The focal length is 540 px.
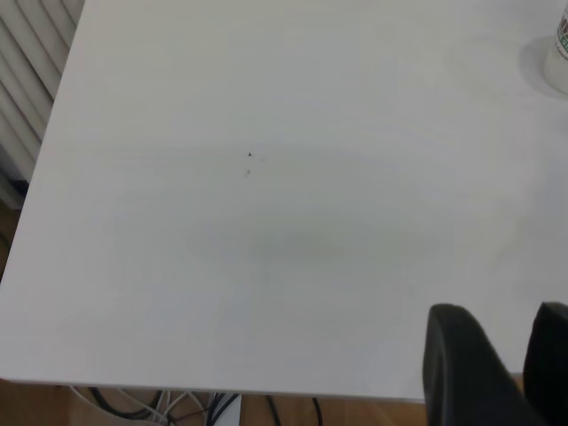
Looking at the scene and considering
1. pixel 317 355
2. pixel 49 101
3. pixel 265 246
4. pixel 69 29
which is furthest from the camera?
pixel 49 101

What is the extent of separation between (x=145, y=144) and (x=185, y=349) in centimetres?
22.4

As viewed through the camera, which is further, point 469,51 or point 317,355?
point 469,51

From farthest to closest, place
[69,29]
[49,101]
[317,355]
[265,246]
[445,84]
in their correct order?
1. [49,101]
2. [69,29]
3. [445,84]
4. [265,246]
5. [317,355]

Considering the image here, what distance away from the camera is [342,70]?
61.1cm

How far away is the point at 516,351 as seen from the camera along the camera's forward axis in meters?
0.460

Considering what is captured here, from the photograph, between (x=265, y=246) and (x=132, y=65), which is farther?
(x=132, y=65)

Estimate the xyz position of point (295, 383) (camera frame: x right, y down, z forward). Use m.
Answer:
(0.004, 0.137, 0.453)

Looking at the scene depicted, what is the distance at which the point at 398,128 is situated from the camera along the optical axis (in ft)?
1.878

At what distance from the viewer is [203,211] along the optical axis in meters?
0.531

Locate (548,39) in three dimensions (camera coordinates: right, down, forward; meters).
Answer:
(0.293, -0.205, 0.625)

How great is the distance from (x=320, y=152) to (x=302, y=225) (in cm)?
8.8

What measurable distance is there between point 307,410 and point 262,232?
67.6 cm

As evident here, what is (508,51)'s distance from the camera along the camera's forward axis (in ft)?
2.025

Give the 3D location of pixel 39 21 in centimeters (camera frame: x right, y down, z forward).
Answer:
(-34.6, -27.4, 75.8)

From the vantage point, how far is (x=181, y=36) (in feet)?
2.102

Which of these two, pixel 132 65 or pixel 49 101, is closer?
pixel 132 65

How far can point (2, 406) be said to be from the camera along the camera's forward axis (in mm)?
1133

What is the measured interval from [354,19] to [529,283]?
0.361 meters

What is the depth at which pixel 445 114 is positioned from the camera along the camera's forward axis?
57.8 cm

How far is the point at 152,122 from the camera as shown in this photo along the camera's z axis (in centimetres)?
58.3

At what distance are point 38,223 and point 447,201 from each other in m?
0.396

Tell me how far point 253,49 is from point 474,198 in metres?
0.299
